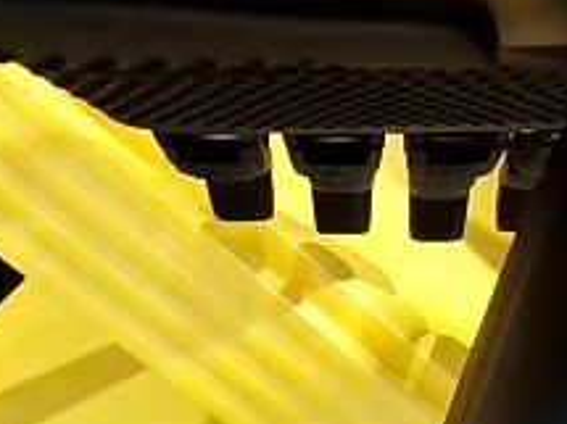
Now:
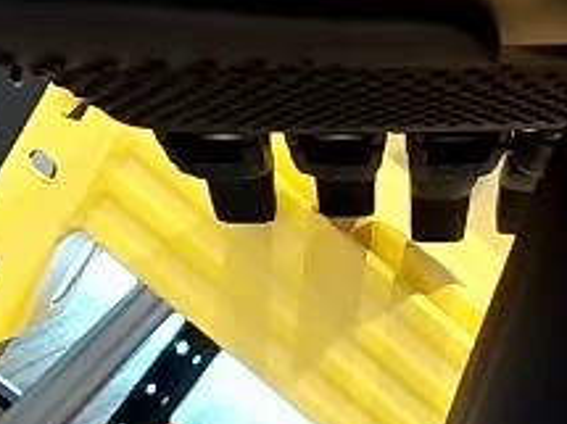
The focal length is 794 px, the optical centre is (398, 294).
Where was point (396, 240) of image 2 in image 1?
[272, 248]
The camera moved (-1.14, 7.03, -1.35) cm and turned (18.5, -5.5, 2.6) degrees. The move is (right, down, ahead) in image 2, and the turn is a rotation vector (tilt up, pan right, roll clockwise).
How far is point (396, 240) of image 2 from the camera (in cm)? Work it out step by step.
Same point in image 1: (272, 248)
Lens distortion: small
With the camera's turn undone = (272, 248) rotated by (-18.5, 5.5, -2.6) degrees = (351, 513)
Shift in y = 513 - 240 = 273 px
Pixels from centre = 513 - 294 = 219 px
Depth = (focal length × move down - pixels from centre × move ahead) / shift = (794 × 7.03 - 219 × (-1.35)) / 273 = (5581.82 - (-295.65)) / 273 = 5877.47 / 273 = 21.5 cm
